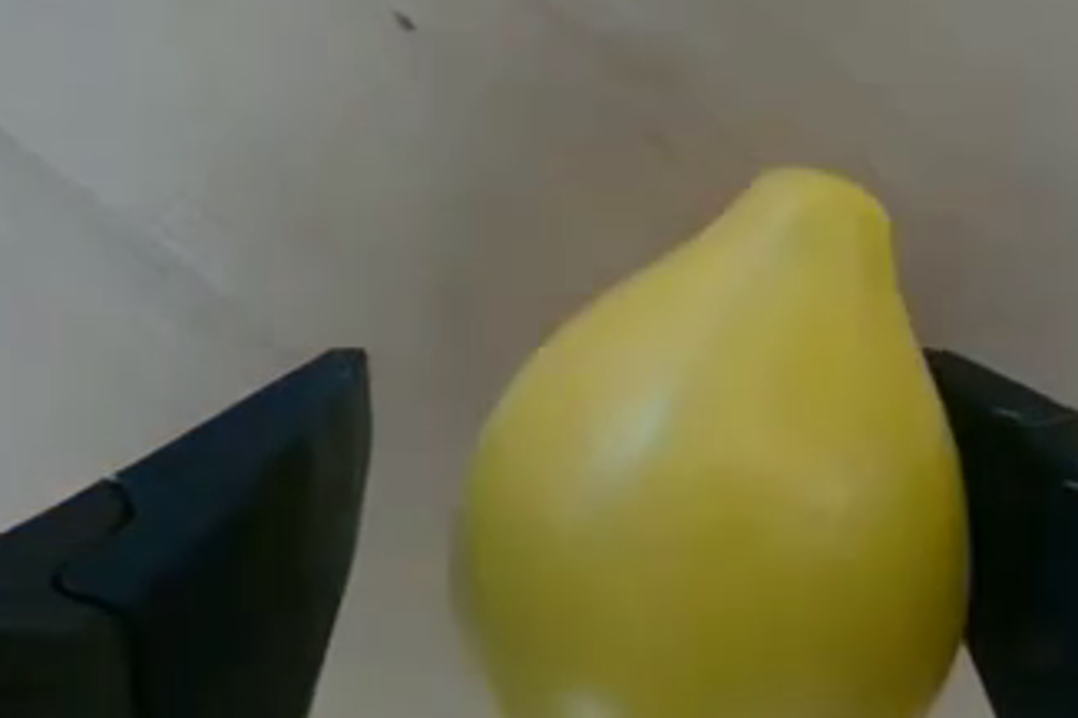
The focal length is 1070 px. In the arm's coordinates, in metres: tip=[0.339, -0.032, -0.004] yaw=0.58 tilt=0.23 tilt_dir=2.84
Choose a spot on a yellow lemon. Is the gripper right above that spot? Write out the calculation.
Yellow lemon: at (712, 497)
Spot straight below the gripper: (648, 397)
Gap right in the picture ≈ 0.007 m
Gap up in the picture ≈ 0.004 m
Picture right, in the arm's axes = (cos(yaw), sin(yaw)) = (cos(0.58), sin(0.58)) = (0.836, 0.548)
Picture up, in the arm's axes = (-sin(yaw), cos(yaw)) = (-0.548, 0.836)
Move = gap right × picture right + gap up × picture up = 0.007 × (0.836, 0.548) + 0.004 × (-0.548, 0.836) = (0.004, 0.007) m
Goal = tip + move = (0.339, -0.032) + (0.004, 0.007) = (0.343, -0.025) m
Distance to move = √(0.004² + 0.007²) = 0.008 m
Lined up (within 0.02 m)? 0.008 < 0.02, so yes
